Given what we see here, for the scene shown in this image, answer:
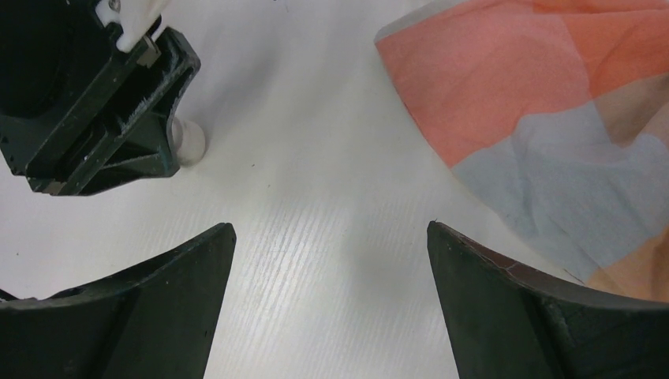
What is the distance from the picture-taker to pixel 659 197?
0.154 meters

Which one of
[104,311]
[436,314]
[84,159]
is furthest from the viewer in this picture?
[436,314]

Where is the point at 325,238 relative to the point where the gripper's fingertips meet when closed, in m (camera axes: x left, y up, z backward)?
(0.004, -0.016, -0.090)

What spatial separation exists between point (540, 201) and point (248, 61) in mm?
227

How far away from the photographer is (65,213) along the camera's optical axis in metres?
0.290

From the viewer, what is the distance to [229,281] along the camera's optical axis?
0.820 feet

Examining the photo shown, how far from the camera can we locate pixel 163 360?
88 millimetres

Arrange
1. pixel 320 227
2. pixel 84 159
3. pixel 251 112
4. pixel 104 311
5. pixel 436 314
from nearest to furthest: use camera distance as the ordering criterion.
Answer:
pixel 104 311, pixel 84 159, pixel 436 314, pixel 320 227, pixel 251 112

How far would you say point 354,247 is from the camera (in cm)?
23.4

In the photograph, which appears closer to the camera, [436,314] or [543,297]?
[543,297]

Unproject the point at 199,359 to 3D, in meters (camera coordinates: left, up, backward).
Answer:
(0.044, -0.056, -0.111)

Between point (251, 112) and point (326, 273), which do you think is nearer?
point (326, 273)

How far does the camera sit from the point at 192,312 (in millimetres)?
106

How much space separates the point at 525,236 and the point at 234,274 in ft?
0.641

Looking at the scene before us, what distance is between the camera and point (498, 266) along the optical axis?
9.4 centimetres

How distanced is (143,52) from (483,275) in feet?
0.487

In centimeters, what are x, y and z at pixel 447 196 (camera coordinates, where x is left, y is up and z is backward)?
(-7.6, -0.4, -22.5)

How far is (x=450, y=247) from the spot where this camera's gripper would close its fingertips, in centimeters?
5.2

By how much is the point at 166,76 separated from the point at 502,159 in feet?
0.625

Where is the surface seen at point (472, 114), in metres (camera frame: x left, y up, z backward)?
(-0.091, 0.049, -0.220)

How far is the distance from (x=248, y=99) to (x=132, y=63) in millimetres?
132

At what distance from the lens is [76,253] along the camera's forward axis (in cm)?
28.2

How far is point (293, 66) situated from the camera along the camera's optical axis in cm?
26.1

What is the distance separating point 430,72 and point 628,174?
12.2 centimetres

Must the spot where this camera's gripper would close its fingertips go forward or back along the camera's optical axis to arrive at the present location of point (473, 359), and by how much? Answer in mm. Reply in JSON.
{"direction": "back", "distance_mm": 48}

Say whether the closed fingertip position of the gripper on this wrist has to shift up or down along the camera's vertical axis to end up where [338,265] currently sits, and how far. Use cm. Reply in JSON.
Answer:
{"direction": "down", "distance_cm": 3.5}

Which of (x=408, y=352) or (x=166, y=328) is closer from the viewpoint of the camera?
(x=166, y=328)
